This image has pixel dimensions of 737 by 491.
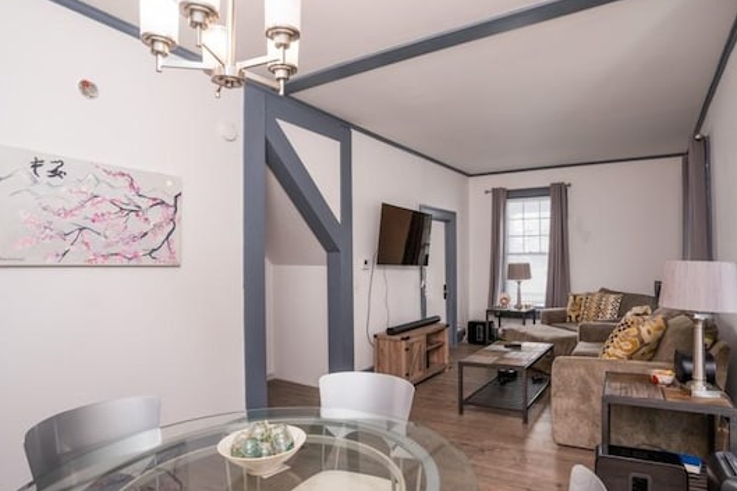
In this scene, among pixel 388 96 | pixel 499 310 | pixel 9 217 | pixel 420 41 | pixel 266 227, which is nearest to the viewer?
pixel 9 217

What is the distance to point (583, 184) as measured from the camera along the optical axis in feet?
20.8

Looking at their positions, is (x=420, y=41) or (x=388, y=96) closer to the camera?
(x=420, y=41)

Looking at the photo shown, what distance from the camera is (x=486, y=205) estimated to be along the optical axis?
23.4 ft

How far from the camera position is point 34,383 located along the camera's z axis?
7.74 feet

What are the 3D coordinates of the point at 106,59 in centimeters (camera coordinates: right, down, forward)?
(-150, -107, 271)

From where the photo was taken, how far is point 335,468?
5.31ft

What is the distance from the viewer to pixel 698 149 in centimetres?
399

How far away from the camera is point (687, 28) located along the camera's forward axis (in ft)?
8.69

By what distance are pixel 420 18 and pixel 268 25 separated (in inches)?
60.7

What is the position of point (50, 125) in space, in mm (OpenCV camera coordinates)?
(-1655, -624, 2466)

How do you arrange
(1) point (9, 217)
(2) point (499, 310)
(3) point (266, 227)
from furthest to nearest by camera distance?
(2) point (499, 310)
(3) point (266, 227)
(1) point (9, 217)

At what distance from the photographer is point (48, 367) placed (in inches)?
94.9

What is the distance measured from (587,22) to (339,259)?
2822mm

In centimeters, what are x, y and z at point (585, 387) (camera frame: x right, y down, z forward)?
(149, 97, 289)

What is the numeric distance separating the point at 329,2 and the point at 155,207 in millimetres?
1623

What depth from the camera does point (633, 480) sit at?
1.97m

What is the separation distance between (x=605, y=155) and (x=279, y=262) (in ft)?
14.8

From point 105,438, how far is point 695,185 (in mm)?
4812

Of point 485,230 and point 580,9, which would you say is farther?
point 485,230

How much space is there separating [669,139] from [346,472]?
17.8 ft

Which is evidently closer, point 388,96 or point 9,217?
point 9,217

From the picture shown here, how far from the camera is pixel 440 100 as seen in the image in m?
3.92
